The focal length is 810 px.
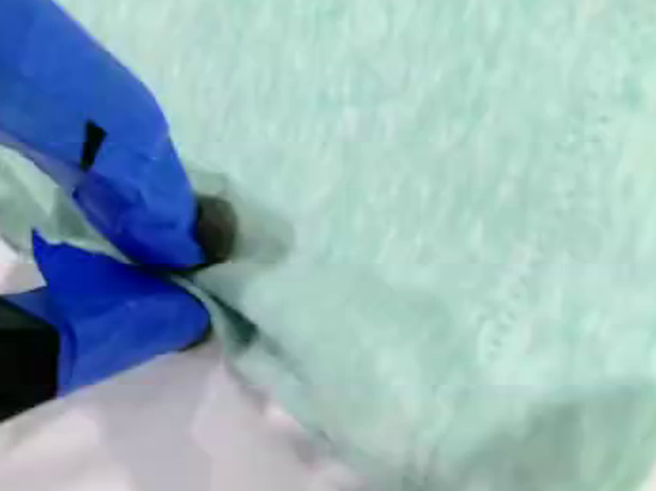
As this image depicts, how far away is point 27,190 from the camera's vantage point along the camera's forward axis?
0.15 m

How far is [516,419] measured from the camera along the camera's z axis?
102 millimetres

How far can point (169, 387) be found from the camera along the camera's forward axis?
138 millimetres

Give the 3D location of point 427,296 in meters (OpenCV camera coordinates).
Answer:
(0.013, 0.008, 0.110)

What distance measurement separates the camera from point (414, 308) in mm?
110

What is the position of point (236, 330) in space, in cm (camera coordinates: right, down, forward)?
(-1.4, 1.4, 12.2)

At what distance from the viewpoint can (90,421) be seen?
0.470 feet

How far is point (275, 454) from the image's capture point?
0.13 metres

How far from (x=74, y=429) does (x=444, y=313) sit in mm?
76

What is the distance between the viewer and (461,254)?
111mm

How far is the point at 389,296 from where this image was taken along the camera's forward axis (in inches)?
4.41

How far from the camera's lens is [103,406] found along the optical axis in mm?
143

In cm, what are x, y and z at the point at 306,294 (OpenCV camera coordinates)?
(-0.3, 0.8, 11.6)
